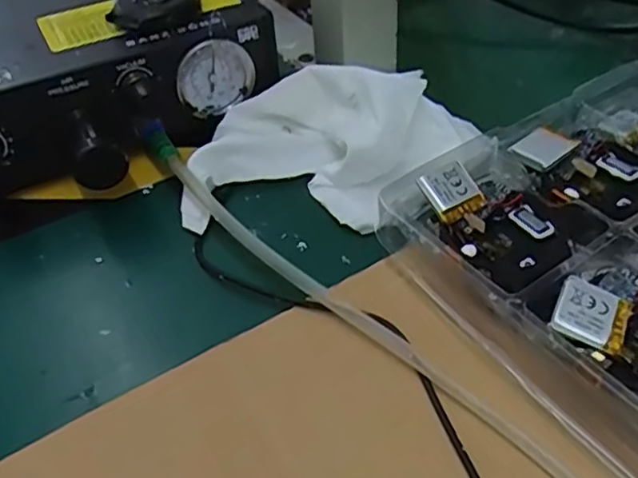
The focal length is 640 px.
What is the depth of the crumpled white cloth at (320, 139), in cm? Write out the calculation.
Endpoints: (213, 135), (479, 133)
Actual span ≈ 13.9 cm
Span in the image = √((479 - 213)² + (135 - 133)²) = 266 px
Depth = focal length × actual span / span in the image = 640 × 13.9 / 266 = 33.4 cm
